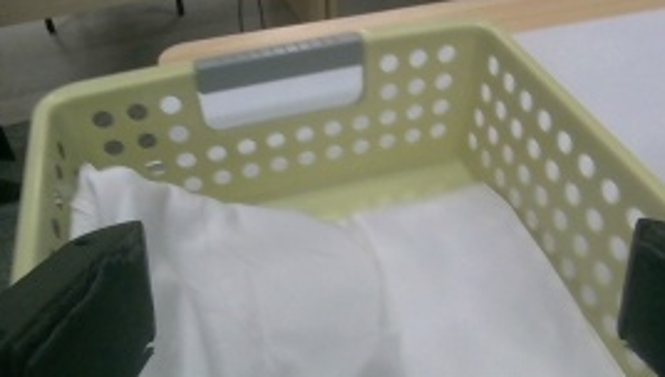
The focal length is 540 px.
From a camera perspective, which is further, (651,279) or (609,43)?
(609,43)

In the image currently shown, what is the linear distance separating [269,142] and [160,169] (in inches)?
2.15

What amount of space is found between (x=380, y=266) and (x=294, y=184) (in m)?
0.071

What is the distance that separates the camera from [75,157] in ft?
0.773

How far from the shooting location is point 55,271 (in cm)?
7.7

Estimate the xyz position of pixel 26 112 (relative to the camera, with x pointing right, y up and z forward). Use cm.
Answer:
(-81.7, 20.1, 143.1)

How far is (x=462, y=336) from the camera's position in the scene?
0.735 feet

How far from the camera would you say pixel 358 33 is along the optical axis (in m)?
0.256

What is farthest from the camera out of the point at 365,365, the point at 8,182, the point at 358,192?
the point at 8,182

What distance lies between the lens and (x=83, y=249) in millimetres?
84

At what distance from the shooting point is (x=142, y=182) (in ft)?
0.653

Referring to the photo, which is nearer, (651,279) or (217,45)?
(651,279)

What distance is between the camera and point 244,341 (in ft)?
0.661

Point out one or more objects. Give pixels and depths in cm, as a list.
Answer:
- cloth (365,333): 20.4 cm
- basket (552,162): 23.2 cm
- grey handle strip (279,70): 24.9 cm

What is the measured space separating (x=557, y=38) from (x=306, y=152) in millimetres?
246

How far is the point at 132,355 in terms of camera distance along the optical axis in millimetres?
87

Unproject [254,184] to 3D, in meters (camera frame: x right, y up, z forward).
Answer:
(-0.041, 0.002, 0.283)

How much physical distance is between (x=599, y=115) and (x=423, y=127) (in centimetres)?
13.3
